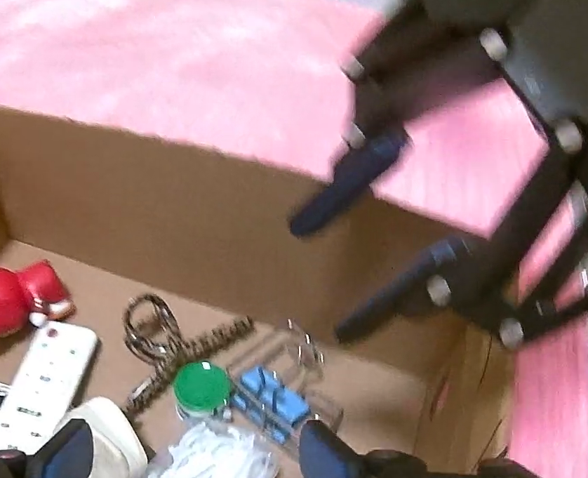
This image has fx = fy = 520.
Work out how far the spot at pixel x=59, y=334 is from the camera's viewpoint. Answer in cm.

The spot at pixel x=59, y=334 sits about 29.6 cm away.

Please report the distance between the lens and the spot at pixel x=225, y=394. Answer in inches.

Roughly 10.5 in from the viewpoint.

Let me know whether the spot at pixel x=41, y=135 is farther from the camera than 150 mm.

Yep

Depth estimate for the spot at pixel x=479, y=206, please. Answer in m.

0.455 m or so.

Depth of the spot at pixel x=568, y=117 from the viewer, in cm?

I'd say 13.9 cm.

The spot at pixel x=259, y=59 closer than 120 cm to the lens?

Yep

